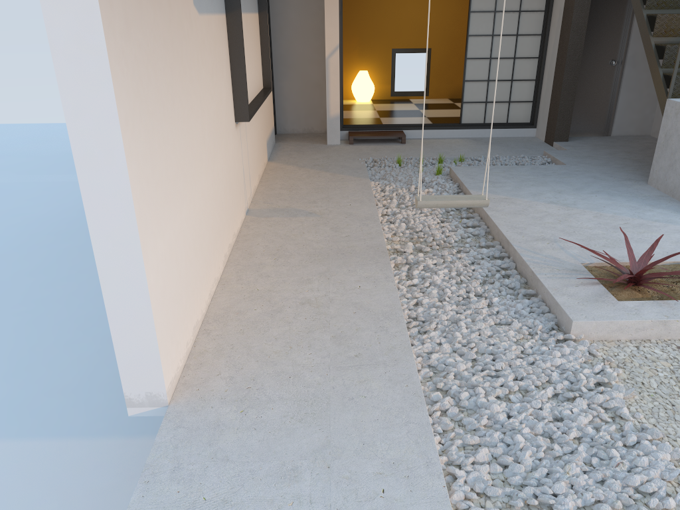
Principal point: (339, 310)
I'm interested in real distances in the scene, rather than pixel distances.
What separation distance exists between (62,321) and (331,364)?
2880mm

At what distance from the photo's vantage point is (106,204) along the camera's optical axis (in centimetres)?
207

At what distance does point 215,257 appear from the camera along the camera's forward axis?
11.5ft

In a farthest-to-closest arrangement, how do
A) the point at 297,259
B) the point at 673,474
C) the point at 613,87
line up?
the point at 613,87 → the point at 297,259 → the point at 673,474

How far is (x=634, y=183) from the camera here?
17.4 feet

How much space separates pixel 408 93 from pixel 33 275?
6980mm

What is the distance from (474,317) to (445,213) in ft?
6.38

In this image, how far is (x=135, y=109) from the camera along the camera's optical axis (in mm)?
2103

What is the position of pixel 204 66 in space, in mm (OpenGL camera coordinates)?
(-760, 1374, -3297)

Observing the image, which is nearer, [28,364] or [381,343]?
[381,343]

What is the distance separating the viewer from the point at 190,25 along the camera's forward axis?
9.77 ft

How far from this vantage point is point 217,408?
2.44m

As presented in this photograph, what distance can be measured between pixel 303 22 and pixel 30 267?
4462mm

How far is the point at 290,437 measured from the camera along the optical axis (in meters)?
2.27

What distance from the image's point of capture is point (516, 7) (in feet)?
23.2

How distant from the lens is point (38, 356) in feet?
13.7

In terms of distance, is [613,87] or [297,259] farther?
[613,87]

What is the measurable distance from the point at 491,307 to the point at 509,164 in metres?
3.45

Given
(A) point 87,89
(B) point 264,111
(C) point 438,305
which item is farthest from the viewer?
(B) point 264,111

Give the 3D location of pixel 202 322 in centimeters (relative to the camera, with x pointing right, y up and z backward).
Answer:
(-73, -6, -312)

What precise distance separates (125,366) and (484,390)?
60.0 inches

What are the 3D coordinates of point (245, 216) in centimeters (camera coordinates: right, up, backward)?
(-77, 76, -475)

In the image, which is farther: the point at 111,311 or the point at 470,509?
the point at 111,311
